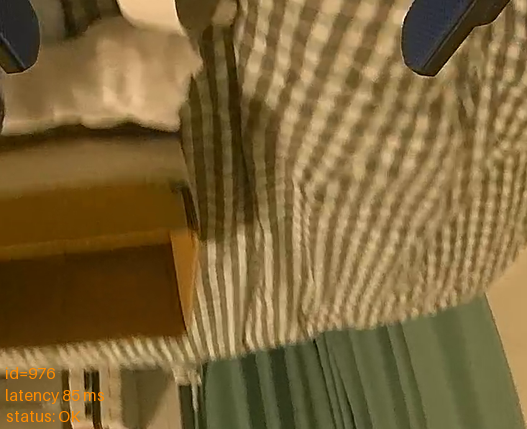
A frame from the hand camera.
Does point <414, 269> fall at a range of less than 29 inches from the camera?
yes
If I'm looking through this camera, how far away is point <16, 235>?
approx. 9.2 inches
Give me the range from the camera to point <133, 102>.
approx. 8.8 inches
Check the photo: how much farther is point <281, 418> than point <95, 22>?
approx. 73.5 inches
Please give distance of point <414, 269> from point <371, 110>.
approx. 11.9 inches
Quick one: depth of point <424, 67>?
approx. 3.8 inches
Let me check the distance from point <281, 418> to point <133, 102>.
approx. 85.2 inches
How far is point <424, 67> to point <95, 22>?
approx. 7.4 inches
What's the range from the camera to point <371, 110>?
approx. 10.0 inches
